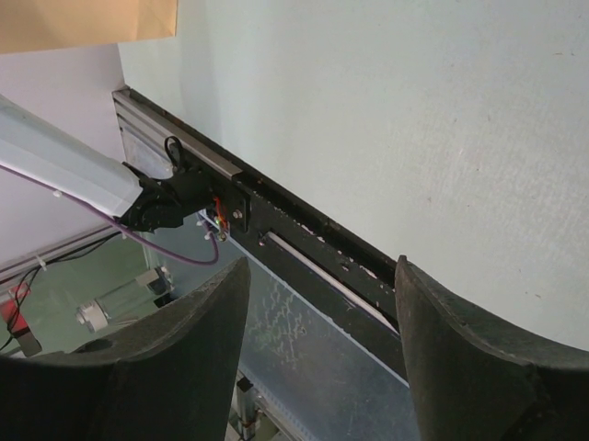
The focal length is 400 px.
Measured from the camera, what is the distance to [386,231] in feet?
1.33

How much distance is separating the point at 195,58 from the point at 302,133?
0.20m

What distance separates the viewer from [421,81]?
310mm

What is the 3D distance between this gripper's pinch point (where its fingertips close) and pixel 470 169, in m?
0.21

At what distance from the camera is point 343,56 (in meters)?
0.36

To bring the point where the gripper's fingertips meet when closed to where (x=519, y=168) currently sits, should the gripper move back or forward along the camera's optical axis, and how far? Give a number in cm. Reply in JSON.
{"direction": "forward", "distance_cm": 13.0}

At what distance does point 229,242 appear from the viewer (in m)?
0.67

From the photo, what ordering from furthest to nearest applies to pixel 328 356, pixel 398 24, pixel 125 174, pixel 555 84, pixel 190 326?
1. pixel 328 356
2. pixel 125 174
3. pixel 398 24
4. pixel 555 84
5. pixel 190 326

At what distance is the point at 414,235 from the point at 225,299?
299 millimetres

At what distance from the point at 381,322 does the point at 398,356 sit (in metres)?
0.04

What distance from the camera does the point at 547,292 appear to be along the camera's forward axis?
0.986ft

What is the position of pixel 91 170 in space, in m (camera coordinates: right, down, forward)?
(-0.225, -0.056, 0.460)

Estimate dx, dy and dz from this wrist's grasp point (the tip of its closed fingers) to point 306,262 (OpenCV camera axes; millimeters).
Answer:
(7, 39, 379)

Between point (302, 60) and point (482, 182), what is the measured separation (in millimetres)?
212

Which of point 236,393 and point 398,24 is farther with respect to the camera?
point 236,393

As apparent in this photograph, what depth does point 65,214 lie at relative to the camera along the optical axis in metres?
0.83

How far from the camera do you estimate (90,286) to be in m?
0.92

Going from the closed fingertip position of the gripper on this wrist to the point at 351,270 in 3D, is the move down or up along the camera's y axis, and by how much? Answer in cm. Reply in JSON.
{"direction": "down", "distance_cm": 4.3}

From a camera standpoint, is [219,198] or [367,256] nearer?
[367,256]

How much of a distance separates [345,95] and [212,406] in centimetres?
32.5

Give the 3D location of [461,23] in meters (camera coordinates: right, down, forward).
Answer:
(0.118, -0.139, 0.269)

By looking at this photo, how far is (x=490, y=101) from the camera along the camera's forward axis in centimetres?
27.5

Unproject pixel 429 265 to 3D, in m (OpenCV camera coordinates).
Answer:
(0.132, 0.044, 0.380)

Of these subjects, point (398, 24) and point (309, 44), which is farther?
point (309, 44)

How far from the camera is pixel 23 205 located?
76.7 centimetres

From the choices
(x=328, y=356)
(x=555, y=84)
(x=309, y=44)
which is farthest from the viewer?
(x=328, y=356)

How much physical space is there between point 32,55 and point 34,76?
0.03 m
